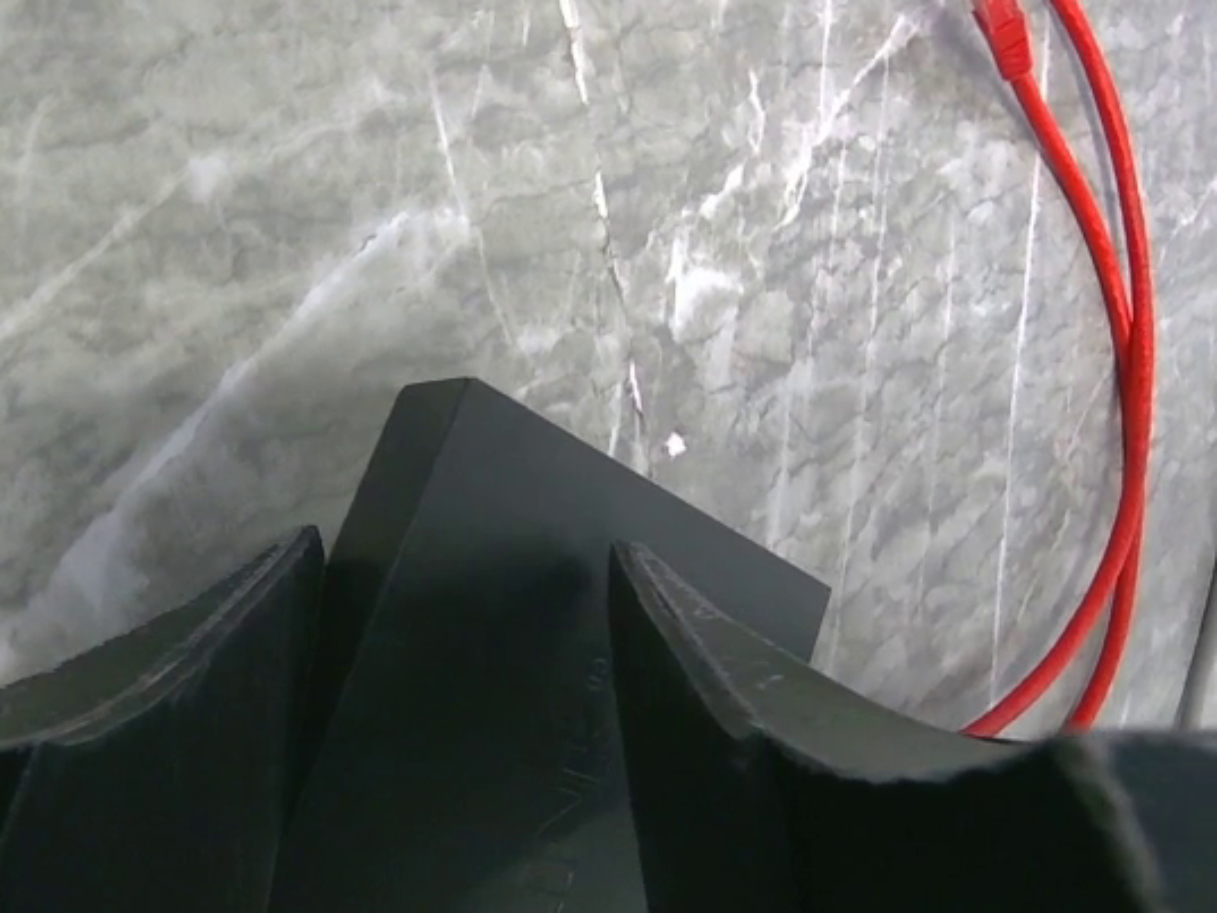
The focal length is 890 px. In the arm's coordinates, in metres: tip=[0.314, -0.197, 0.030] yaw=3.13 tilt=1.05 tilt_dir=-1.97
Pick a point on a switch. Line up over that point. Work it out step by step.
Switch: at (526, 653)
Where the gripper would land: (464, 559)
Error right in the image ≈ 0.009 m
Error up in the image ≈ -0.016 m
Image right, in the arm's axes = (cos(yaw), sin(yaw)) = (cos(3.13), sin(3.13)) = (-1.000, 0.012)
Image up, in the arm's axes = (-sin(yaw), cos(yaw)) = (-0.012, -1.000)
Move = error right * image right + error up * image up = 0.009 * (-1.000, 0.012) + (-0.016) * (-0.012, -1.000) = (-0.009, 0.016) m
New position = tip + move = (0.314, -0.197) + (-0.009, 0.016) = (0.305, -0.181) m
Length of the move = sqrt((-0.009)^2 + 0.016^2) = 0.018 m
Lined up before moving (within 0.02 m)? 0.018 < 0.02, so yes
